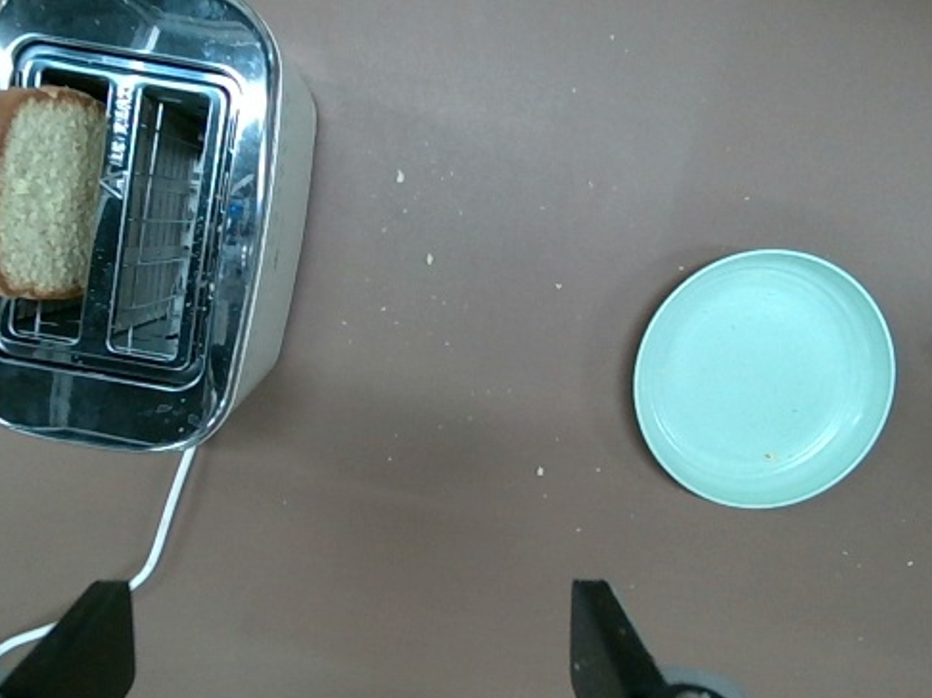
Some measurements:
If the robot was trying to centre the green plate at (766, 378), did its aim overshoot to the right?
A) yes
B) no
B)

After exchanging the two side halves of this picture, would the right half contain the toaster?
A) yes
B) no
A)

